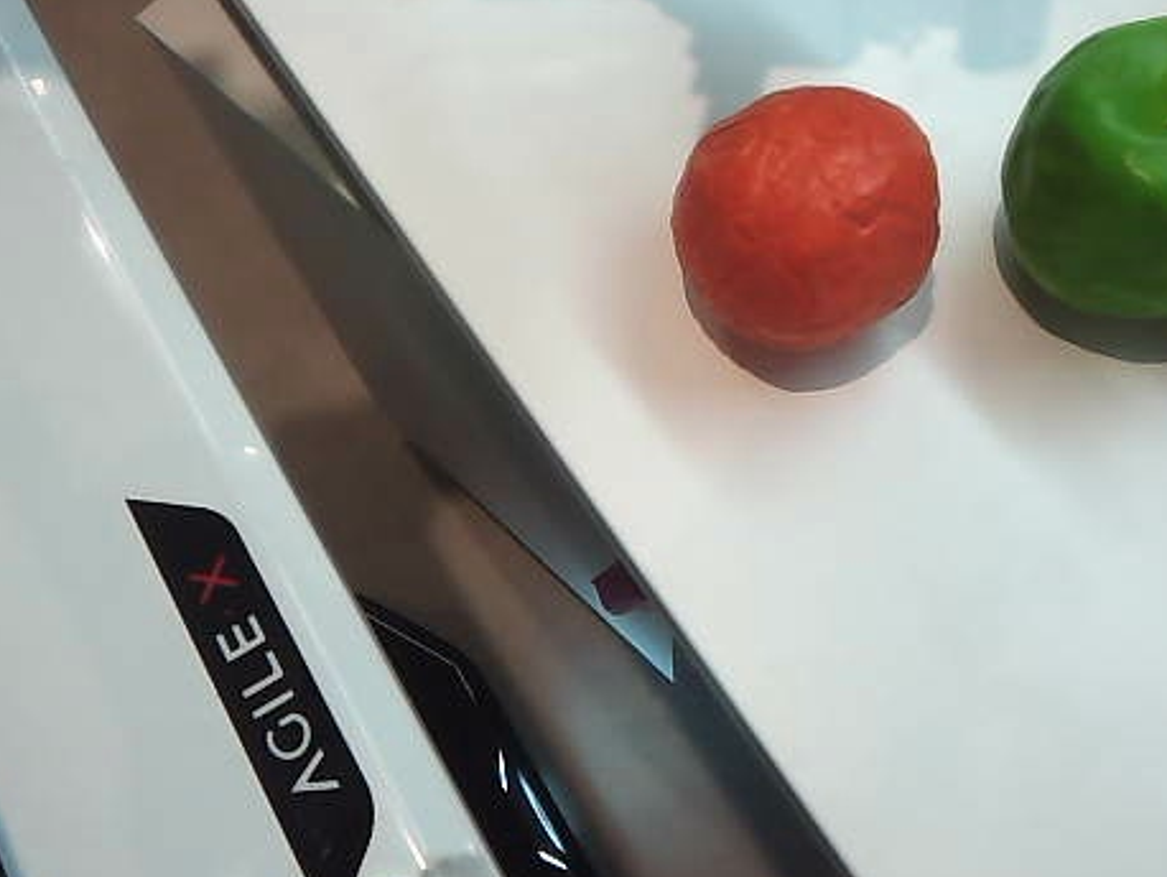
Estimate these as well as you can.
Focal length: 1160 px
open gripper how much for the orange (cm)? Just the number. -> 6.9
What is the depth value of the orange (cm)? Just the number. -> 29.6
